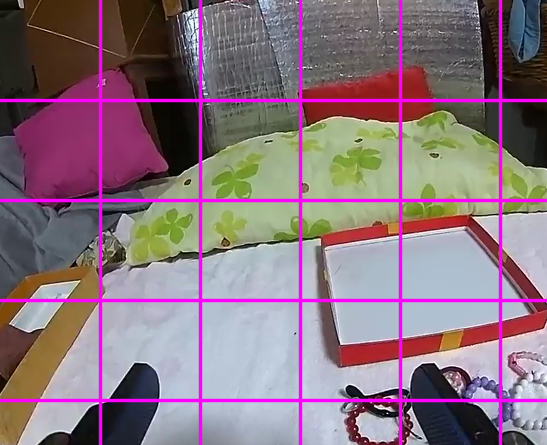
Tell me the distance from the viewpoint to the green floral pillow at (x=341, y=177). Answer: The green floral pillow at (x=341, y=177) sits about 643 millimeters away.
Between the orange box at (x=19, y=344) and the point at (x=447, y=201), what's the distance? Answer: They're about 762 millimeters apart.
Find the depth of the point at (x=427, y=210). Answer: Depth: 610 millimeters.
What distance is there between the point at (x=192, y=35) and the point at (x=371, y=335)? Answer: About 1109 millimeters.
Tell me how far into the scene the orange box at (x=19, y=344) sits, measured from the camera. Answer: 425 millimeters from the camera.
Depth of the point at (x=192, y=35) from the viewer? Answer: Close to 1087 millimeters.
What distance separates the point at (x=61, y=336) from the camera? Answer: Close to 470 millimeters.
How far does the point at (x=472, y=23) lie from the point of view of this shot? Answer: Somewhere near 894 millimeters.
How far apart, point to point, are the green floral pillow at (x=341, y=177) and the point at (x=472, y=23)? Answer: I'd say 800 millimeters.
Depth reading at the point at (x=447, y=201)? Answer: Estimated at 606 millimeters.
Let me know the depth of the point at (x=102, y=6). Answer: Close to 868 millimeters.
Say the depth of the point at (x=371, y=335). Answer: The depth is 393 millimeters.
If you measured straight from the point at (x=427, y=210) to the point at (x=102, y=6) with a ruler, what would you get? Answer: Best guess: 1062 millimeters.
